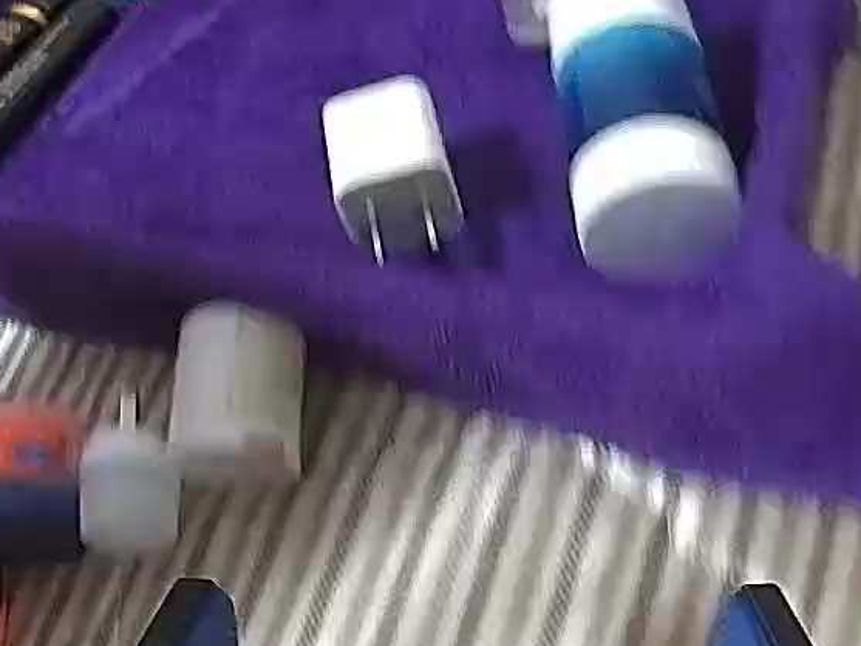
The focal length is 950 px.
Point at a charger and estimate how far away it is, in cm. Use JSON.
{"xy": [390, 156], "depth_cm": 21.0}
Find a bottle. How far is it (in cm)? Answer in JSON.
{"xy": [622, 79], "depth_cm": 19.8}
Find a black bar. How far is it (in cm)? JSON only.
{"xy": [34, 87], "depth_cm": 28.8}
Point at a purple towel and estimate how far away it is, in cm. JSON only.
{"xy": [305, 33], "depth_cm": 28.0}
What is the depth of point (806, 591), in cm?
17.2
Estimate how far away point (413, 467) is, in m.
0.204
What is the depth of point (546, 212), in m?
0.227
